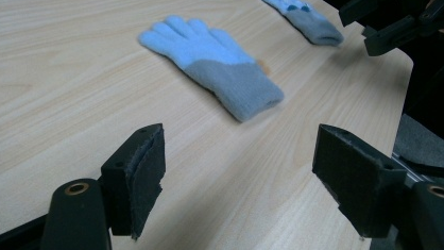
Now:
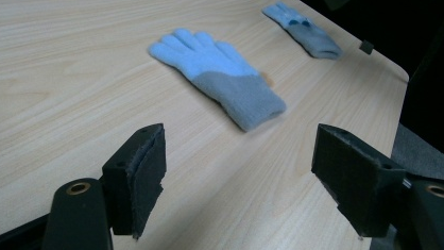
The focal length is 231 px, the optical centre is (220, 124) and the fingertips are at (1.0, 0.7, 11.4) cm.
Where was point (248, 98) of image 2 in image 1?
[244, 87]
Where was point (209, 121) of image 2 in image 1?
[203, 112]
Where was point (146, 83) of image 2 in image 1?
[135, 73]
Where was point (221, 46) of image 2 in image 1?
[215, 33]
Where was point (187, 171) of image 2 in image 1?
[179, 165]
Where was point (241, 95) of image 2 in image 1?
[236, 84]
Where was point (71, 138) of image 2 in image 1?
[55, 132]
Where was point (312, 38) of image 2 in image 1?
[312, 24]
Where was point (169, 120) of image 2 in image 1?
[160, 112]
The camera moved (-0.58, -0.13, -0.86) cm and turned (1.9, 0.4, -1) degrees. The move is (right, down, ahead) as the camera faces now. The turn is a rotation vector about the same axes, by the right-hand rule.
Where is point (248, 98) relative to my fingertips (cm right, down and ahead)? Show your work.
Match in image 1: (244, 87)
Lens distortion: small
Without the rotation = (244, 87) rotated by (-1.9, -0.4, 1) degrees = (243, 95)
Shift in x = 243 - 248 = -5 px, too small to triangulate
Estimated depth ≈ 19.5 cm
Right of the camera = (x - centre x) × depth / focal length = (248 - 220) × 19.5 / 231 = 2.4 cm
Down from the camera = (y - centre y) × depth / focal length = (98 - 124) × 19.5 / 231 = -2.2 cm
Offset = (right, down, depth) - fingertips = (2.4, -2.2, 19.5) - (1.0, 0.7, 11.4) = (1.4, -2.9, 8.1) cm
Between the fingers? no
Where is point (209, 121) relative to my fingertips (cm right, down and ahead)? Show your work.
Match in image 1: (203, 112)
Lens distortion: small
Without the rotation = (203, 112) rotated by (-1.9, -0.4, 1) degrees = (202, 119)
Shift in x = 202 - 209 = -7 px, too small to triangulate
Estimated depth ≈ 18.9 cm
Right of the camera = (x - centre x) × depth / focal length = (209 - 220) × 18.9 / 231 = -0.9 cm
Down from the camera = (y - centre y) × depth / focal length = (121 - 124) × 18.9 / 231 = -0.2 cm
Offset = (right, down, depth) - fingertips = (-0.9, -0.2, 18.9) - (1.0, 0.7, 11.4) = (-1.9, -0.9, 7.5) cm
Between the fingers? no
